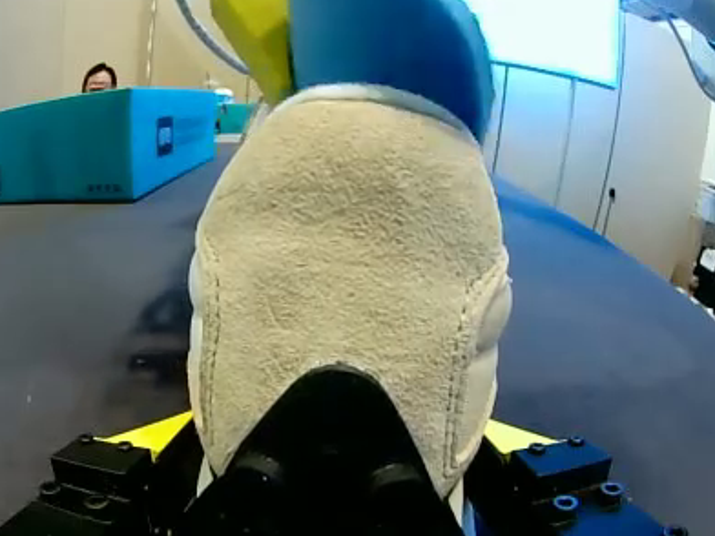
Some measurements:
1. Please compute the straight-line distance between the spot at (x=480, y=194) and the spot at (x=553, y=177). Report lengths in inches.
91.9
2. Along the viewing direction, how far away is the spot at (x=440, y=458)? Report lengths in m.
0.069
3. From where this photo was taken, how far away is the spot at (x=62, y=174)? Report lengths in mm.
377
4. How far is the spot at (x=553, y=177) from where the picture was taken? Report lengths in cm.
203.8
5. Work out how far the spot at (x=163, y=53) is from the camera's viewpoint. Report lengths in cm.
222.0
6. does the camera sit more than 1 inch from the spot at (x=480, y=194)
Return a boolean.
true
